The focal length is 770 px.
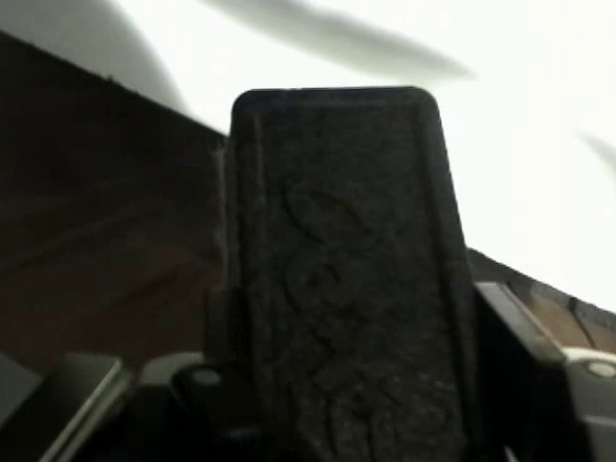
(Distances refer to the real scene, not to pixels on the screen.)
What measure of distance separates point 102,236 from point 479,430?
1.668 feet

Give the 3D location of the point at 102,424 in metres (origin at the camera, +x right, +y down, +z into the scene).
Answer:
(-0.029, 0.028, 0.107)

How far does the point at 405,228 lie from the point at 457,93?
13.8 centimetres

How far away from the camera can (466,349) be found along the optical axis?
15.4cm

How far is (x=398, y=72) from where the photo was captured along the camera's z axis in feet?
0.972

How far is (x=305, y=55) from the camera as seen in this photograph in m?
0.300

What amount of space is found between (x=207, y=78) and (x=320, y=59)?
0.146 feet

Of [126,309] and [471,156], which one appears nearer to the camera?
[471,156]

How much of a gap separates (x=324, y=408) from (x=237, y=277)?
0.034 metres

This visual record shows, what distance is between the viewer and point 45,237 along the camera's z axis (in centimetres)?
56.1

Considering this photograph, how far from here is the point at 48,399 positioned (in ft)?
0.364

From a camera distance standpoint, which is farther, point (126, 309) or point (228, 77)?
point (126, 309)

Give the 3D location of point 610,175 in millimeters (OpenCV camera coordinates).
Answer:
(105, -19, 285)

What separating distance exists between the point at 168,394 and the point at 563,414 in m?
0.061

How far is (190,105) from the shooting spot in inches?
12.01

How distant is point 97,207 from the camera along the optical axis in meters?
0.669

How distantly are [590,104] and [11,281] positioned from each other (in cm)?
35.1

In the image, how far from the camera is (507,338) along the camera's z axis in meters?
0.149

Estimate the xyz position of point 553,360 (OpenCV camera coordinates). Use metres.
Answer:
(0.041, 0.022, 0.136)

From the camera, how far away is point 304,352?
152 mm

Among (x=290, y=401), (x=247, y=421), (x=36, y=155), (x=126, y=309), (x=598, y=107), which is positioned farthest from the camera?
(x=36, y=155)

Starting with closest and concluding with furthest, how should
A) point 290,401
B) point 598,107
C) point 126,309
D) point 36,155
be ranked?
point 290,401
point 598,107
point 126,309
point 36,155
